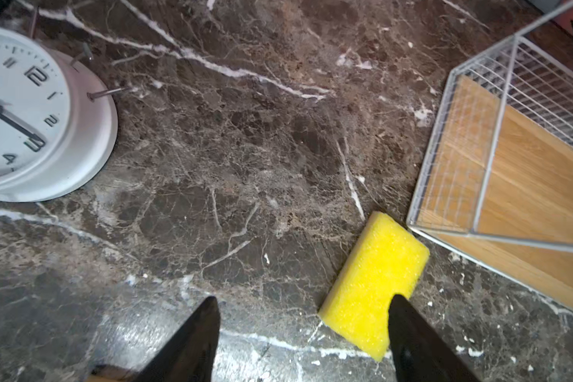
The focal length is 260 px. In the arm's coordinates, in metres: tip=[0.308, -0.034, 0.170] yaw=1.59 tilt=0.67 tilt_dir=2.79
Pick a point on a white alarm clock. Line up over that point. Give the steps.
White alarm clock: at (13, 115)
Going straight down, the gripper lands at: (252, 245)
Gap right in the image ~ -0.166 m
Gap up in the image ~ 0.093 m
Image right, in the arm's axes = (cos(yaw), sin(yaw)) = (cos(1.59), sin(1.59)) = (-0.019, 1.000)
Image up, in the arm's axes = (-sin(yaw), cos(yaw)) = (-1.000, -0.019)
Move = gap right * image right + gap up * image up = -0.166 * (-0.019, 1.000) + 0.093 * (-1.000, -0.019) = (-0.090, -0.168) m
Goal = tip + move = (0.308, -0.034) + (-0.090, -0.168) = (0.218, -0.202) m
Distance to move = sqrt((-0.090)**2 + (-0.168)**2) = 0.191 m
Lined up already (within 0.02 m)? 0.191 >= 0.02, so no
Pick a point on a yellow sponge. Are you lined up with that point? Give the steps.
Yellow sponge: at (371, 281)
Going straight down, the gripper lands at: (252, 245)
Gap right in the image ~ 0.115 m
Gap up in the image ~ -0.034 m
Image right, in the arm's axes = (cos(yaw), sin(yaw)) = (cos(1.59), sin(1.59)) = (-0.019, 1.000)
Image up, in the arm's axes = (-sin(yaw), cos(yaw)) = (-1.000, -0.019)
Move = gap right * image right + gap up * image up = 0.115 * (-0.019, 1.000) + (-0.034) * (-1.000, -0.019) = (0.032, 0.116) m
Goal = tip + move = (0.308, -0.034) + (0.032, 0.116) = (0.340, 0.082) m
Distance to move = sqrt(0.032**2 + 0.116**2) = 0.120 m
Lined up (within 0.02 m)? 0.120 >= 0.02, so no
